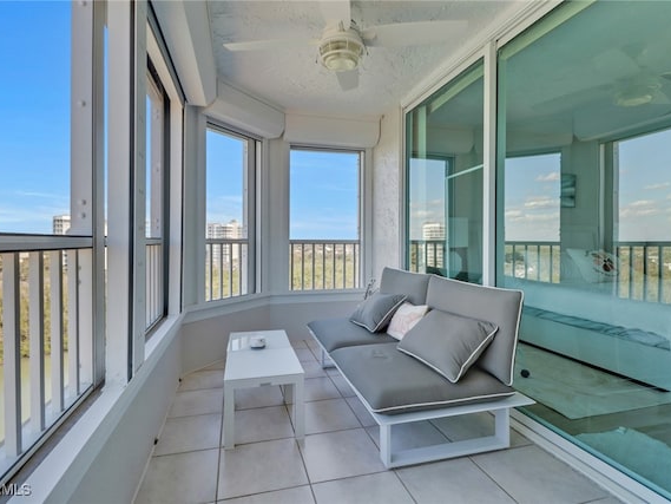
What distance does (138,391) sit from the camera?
1.59m

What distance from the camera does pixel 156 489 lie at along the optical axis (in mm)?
1582

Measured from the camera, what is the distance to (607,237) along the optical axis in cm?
186

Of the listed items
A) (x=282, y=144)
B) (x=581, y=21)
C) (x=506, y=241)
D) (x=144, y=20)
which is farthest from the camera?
(x=282, y=144)

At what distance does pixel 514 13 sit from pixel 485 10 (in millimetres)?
182

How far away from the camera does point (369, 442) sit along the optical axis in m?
2.01

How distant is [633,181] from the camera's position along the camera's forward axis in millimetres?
1775

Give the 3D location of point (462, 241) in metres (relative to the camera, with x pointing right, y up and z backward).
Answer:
(1.07, 0.09, -2.88)

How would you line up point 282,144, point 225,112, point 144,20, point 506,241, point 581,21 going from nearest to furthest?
point 144,20 → point 581,21 → point 506,241 → point 225,112 → point 282,144

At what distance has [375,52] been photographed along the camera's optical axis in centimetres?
264

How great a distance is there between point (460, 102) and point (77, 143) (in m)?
2.75

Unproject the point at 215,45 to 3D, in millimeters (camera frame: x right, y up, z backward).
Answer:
(-903, 1544, -2491)

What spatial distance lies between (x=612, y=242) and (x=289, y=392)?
225 centimetres

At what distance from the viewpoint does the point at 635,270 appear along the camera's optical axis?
177 centimetres

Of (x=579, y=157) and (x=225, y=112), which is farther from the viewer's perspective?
(x=225, y=112)

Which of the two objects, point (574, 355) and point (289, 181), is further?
point (289, 181)

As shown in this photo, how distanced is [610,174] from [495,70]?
108 centimetres

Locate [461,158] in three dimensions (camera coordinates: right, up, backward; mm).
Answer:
(1074, 796, -2904)

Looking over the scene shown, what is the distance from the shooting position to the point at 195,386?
2.72 meters

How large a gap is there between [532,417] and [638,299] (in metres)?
0.91

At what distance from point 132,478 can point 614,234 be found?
268 cm

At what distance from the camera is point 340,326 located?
2.91m
